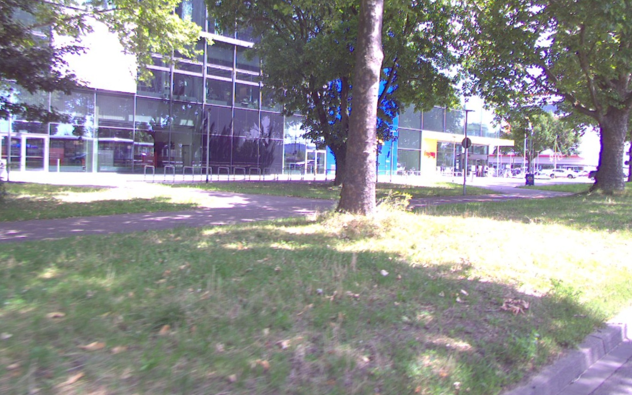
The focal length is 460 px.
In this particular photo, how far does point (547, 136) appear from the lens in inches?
2913

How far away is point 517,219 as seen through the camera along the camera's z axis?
11.1 metres

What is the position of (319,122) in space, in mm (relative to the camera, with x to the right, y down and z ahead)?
(190, -4633, 29474)

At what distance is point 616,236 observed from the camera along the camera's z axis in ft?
29.1

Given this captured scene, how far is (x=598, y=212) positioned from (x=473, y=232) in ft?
18.7

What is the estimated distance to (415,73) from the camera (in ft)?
114

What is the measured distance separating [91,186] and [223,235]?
1460cm

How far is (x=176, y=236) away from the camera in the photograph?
7681 millimetres

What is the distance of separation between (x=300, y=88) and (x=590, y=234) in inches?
856

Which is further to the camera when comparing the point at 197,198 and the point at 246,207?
the point at 197,198

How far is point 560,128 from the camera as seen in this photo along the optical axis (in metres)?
76.1

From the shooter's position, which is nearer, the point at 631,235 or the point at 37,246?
the point at 37,246

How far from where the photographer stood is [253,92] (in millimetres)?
44660

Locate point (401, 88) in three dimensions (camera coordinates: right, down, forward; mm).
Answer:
(5822, -7171, 31716)

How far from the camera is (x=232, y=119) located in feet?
118

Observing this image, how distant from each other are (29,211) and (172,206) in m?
4.07

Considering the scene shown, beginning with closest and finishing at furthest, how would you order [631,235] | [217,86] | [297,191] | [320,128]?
[631,235] → [297,191] → [320,128] → [217,86]

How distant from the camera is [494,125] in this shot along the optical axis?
1315 inches

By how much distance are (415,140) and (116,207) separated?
70.2 meters

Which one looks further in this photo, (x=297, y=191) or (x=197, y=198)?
(x=297, y=191)

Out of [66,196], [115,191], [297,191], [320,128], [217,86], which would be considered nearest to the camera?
[66,196]

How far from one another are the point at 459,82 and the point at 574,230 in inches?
1022

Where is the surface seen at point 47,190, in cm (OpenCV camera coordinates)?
(-1092, -27, 1811)
